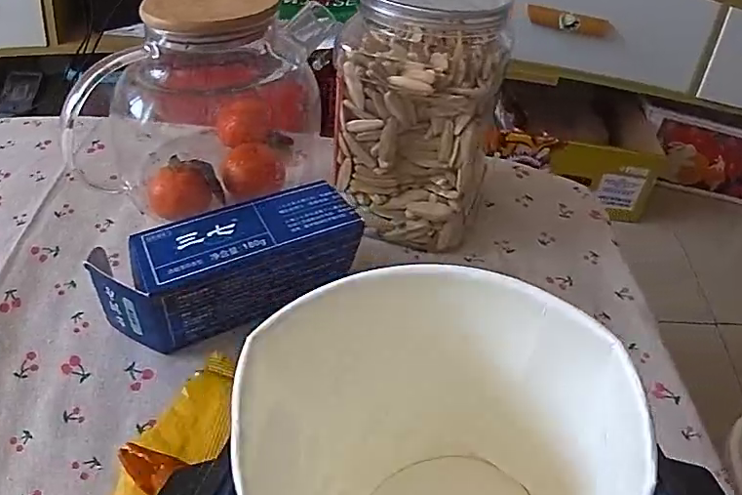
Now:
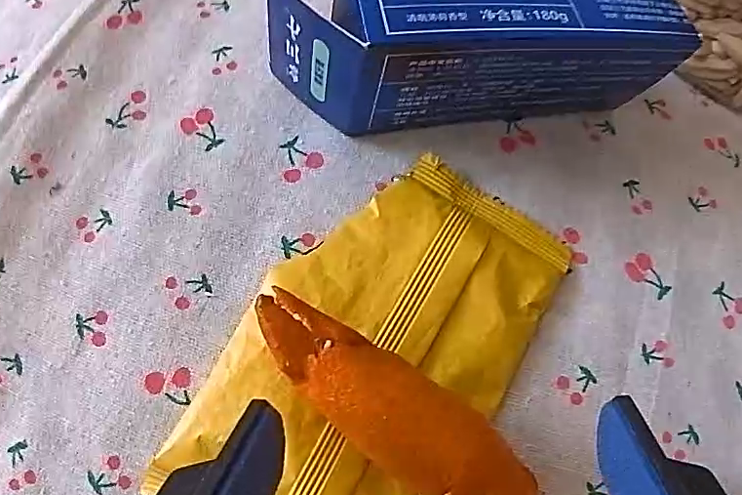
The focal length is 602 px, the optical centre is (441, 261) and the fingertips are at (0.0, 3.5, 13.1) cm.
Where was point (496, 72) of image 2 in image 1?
[235, 289]
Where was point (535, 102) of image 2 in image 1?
[275, 298]
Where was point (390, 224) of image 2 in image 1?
[197, 401]
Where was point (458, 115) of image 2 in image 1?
[229, 322]
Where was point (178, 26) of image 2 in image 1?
[46, 305]
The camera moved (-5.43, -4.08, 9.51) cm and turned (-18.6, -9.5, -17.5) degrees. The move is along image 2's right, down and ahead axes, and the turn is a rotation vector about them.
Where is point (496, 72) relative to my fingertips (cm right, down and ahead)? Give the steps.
Match in image 1: (235, 289)
Lens distortion: too large to triangulate
Depth ≈ 17.2 cm
Right of the camera ≈ 1.6 cm
Down from the camera ≈ -5.6 cm
From the fingertips = (right, down, depth) − fingertips = (1.6, -5.6, 17.2) − (0.0, 3.5, 13.1) = (1.6, -9.1, 4.1) cm
Would closing now pinch that exact spot? no
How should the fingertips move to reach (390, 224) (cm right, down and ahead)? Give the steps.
Match in image 1: (197, 401)
Lens distortion: too large to triangulate
Depth ≈ 17.5 cm
Right of the camera = (x − centre x) × depth ÷ focal length = (390 − 441) × 17.5 ÷ 602 = -1.5 cm
Down from the camera = (y − centre y) × depth ÷ focal length = (224 − 261) × 17.5 ÷ 602 = -1.1 cm
From the fingertips = (right, down, depth) − fingertips = (-1.5, -1.1, 17.5) − (0.0, 3.5, 13.1) = (-1.5, -4.6, 4.4) cm
Would closing now pinch that exact spot? no
